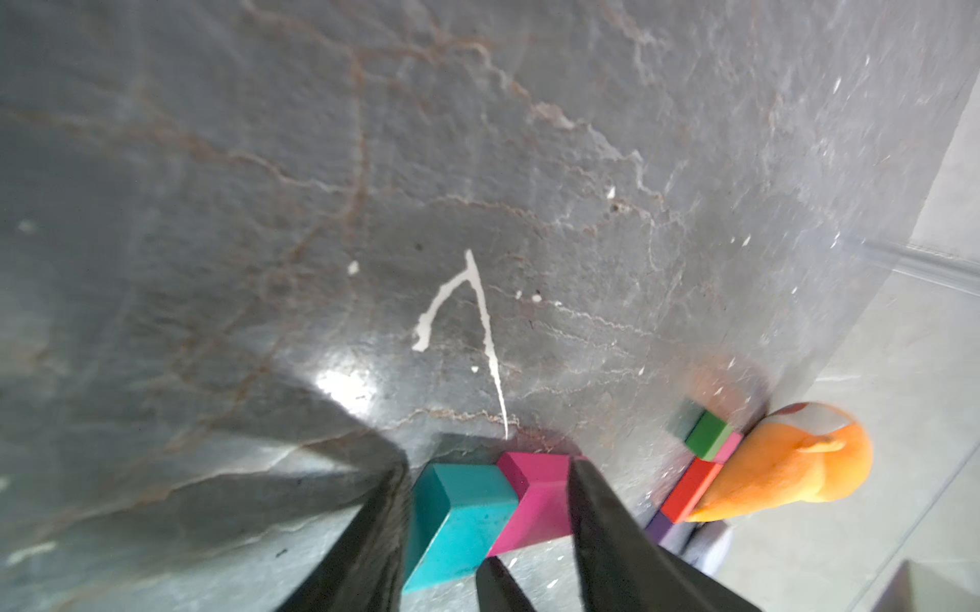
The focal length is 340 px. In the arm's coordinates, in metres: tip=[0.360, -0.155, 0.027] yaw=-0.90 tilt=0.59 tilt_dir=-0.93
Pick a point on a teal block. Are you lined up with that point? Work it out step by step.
Teal block: pixel (462, 521)
Going straight down, the gripper lands at: (480, 475)
Error right in the image ~ -0.010 m
Error up in the image ~ -0.004 m
Image right, in the arm's axes = (cos(yaw), sin(yaw)) = (cos(-0.90), sin(-0.90)) = (0.622, -0.783)
Image up, in the arm's axes = (-sin(yaw), cos(yaw)) = (0.783, 0.622)
Move = error right * image right + error up * image up = -0.010 * (0.622, -0.783) + (-0.004) * (0.783, 0.622) = (-0.009, 0.005) m
Target = tip + move = (0.360, -0.155) + (-0.009, 0.005) = (0.351, -0.150) m
Distance to move = sqrt((-0.009)**2 + 0.005**2) = 0.010 m
Lined up (within 0.02 m)? 0.010 < 0.02, so yes
